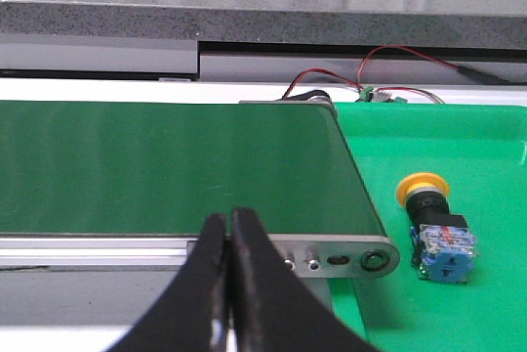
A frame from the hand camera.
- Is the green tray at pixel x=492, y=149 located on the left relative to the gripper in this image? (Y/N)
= N
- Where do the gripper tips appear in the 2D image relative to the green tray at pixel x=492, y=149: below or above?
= below
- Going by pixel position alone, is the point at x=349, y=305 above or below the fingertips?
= below
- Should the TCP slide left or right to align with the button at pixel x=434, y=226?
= right
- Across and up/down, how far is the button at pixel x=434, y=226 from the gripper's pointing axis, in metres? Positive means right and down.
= 0.135, 0.111
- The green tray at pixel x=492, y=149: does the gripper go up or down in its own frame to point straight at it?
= down
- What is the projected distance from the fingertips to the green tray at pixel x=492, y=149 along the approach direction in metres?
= 0.331
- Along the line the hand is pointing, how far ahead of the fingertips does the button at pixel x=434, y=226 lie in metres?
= 0.181
